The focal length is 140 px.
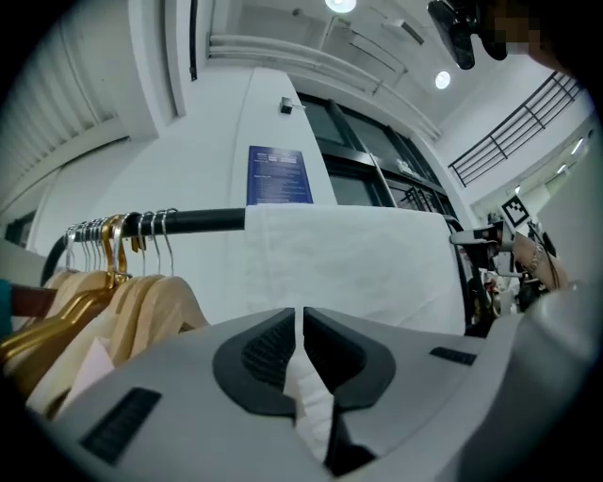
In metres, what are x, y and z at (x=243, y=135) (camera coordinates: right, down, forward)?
(-0.327, -0.611, 0.703)

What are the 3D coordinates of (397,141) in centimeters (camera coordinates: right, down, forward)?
(230.4, -227.5, 257.3)

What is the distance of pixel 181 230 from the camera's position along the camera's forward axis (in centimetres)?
12.6

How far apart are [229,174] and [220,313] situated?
58.1 cm

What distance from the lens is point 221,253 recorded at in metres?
0.474

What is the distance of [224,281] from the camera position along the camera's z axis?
446 millimetres

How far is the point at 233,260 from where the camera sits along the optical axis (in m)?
0.477

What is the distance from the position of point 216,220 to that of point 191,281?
16.93 inches

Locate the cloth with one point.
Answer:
[349,273]

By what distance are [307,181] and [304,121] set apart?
0.664m

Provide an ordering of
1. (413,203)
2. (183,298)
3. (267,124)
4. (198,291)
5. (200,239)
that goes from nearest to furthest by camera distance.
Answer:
(183,298) → (198,291) → (200,239) → (267,124) → (413,203)

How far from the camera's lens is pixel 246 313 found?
16.87 inches

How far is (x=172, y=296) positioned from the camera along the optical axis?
95 mm

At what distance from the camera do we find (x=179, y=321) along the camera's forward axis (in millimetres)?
91

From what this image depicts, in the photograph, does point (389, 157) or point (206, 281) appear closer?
point (206, 281)

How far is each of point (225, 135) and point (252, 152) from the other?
0.793 feet

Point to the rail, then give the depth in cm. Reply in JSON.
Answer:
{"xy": [198, 221], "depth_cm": 13.1}

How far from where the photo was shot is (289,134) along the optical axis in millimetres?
814
